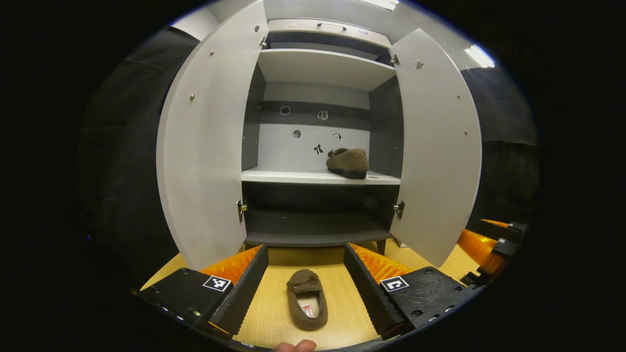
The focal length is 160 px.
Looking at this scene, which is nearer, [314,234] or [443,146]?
[443,146]

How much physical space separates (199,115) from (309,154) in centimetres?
49.4

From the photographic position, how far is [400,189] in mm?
412

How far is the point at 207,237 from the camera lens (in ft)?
0.60

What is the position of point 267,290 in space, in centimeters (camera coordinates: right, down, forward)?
(-10.8, 30.9, 27.2)

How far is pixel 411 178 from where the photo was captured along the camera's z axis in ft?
1.24

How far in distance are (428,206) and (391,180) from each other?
5.10 inches

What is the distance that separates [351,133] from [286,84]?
14.21 inches

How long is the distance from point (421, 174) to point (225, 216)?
46.8 centimetres

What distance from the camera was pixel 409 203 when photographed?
14.68 inches

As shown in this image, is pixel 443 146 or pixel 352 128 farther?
pixel 352 128

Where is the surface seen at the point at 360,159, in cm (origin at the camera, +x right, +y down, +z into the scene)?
(11.2, -4.8, 35.0)

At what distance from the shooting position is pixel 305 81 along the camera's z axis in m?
0.53

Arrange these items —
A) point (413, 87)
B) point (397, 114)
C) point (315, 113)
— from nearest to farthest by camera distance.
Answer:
point (413, 87), point (397, 114), point (315, 113)

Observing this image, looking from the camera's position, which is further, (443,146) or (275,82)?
(275,82)

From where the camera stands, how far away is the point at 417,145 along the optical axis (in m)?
0.35

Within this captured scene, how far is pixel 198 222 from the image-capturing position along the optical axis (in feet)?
0.55

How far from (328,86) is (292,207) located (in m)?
0.59

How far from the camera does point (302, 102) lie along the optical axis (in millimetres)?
565

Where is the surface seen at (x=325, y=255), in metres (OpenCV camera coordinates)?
(0.043, 0.286, 0.446)

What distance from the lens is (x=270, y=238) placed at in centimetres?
36.0

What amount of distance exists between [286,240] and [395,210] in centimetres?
32.7

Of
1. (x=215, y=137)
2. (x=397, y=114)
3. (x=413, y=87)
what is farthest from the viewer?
(x=397, y=114)
